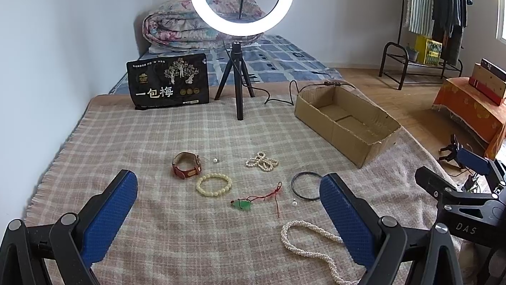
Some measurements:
[request] Is it left or right that the black snack bag at pixel (169, 86) needs to move in order to be horizontally centred in the image? Return JSON.
[reply] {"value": "right"}
[request] Is the black snack bag at pixel (169, 86) too wide to grasp if the fingers open to 8 centimetres? Return JSON.
[reply] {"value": true}
